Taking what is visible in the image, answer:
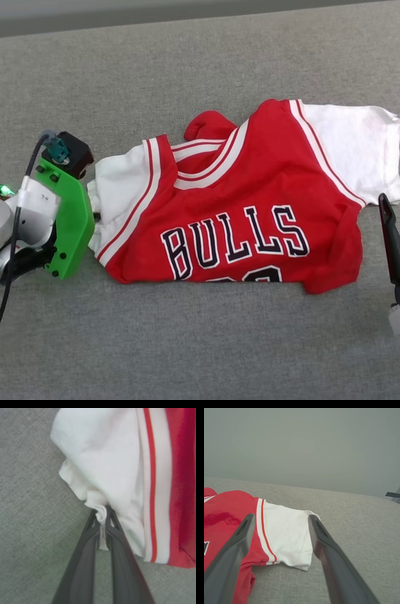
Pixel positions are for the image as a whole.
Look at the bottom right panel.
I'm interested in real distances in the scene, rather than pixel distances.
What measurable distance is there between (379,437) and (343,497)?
11.63 inches

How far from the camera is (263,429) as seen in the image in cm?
48.9

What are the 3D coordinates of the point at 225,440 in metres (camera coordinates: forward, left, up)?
(0.505, 0.317, 0.276)

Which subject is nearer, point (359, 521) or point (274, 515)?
point (274, 515)

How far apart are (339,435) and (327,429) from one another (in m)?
0.049

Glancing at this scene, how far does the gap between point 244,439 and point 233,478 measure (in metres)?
0.196

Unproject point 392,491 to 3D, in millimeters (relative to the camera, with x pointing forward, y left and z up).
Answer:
(652, -388, 65)

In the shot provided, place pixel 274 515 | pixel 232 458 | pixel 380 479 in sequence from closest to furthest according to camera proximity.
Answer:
1. pixel 274 515
2. pixel 232 458
3. pixel 380 479

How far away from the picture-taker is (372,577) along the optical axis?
0.201 metres

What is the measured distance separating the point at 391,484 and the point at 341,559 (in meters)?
0.669

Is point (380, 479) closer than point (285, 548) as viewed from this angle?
No

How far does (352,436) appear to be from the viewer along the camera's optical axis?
0.515 metres

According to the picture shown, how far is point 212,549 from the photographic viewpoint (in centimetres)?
14.5

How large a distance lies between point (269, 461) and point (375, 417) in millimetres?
402

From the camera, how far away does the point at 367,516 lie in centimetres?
32.8

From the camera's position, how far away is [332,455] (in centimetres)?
55.3

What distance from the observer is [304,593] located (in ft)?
0.531

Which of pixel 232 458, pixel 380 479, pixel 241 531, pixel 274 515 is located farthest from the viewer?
pixel 380 479

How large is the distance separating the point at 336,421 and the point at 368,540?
417 millimetres

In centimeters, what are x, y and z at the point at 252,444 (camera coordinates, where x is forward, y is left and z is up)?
(51.8, 20.2, 25.2)

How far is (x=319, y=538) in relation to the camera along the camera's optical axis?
0.085m

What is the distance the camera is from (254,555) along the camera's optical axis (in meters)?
0.150

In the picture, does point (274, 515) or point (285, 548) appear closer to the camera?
point (285, 548)
